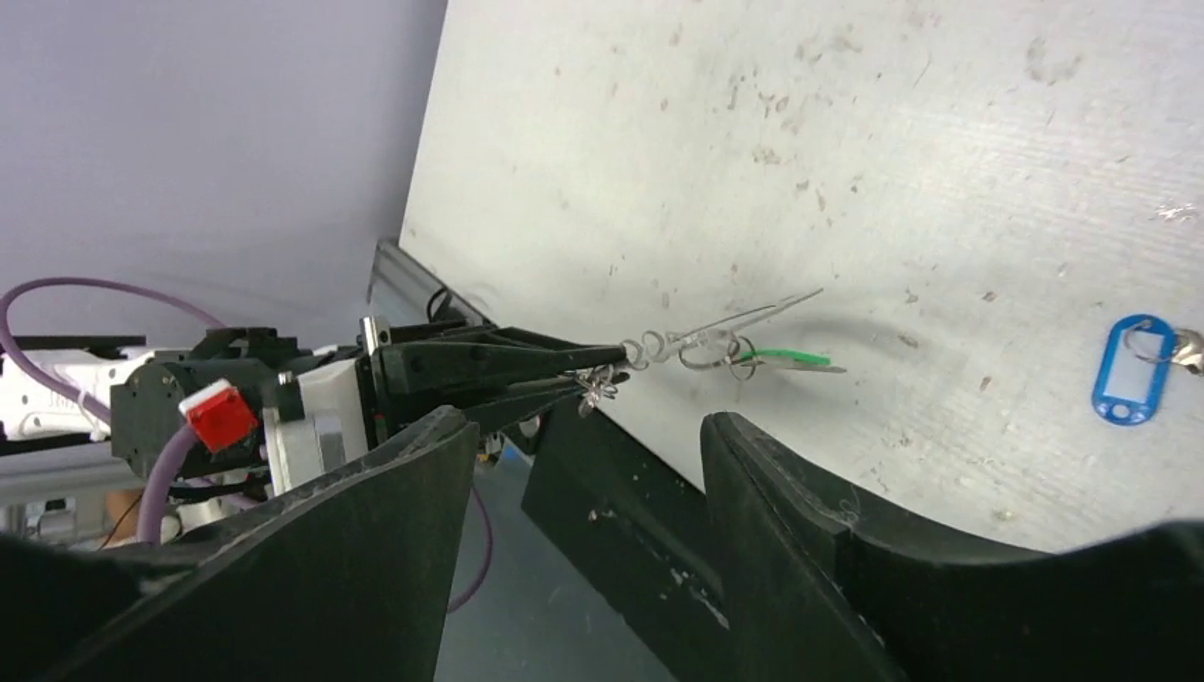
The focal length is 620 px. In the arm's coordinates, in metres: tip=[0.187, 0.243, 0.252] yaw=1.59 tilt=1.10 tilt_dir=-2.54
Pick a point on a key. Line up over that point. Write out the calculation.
Key: at (1189, 340)
Where the gripper would land: (941, 363)
Offset right in the picture ~ 0.095 m
Offset up in the picture ~ 0.014 m
Picture right, in the arm's axes = (cos(yaw), sin(yaw)) = (cos(1.59), sin(1.59)) = (-0.019, 1.000)
Picture up, in the arm's axes = (-sin(yaw), cos(yaw)) = (-1.000, -0.019)
Move = offset right * picture right + offset up * picture up = 0.095 * (-0.019, 1.000) + 0.014 * (-1.000, -0.019) = (-0.016, 0.095) m
New position = tip + move = (0.187, 0.243) + (-0.016, 0.095) = (0.171, 0.338) m
Length of the move = sqrt((-0.016)**2 + 0.095**2) = 0.096 m
Lined up already (within 0.02 m)? 0.096 >= 0.02, so no
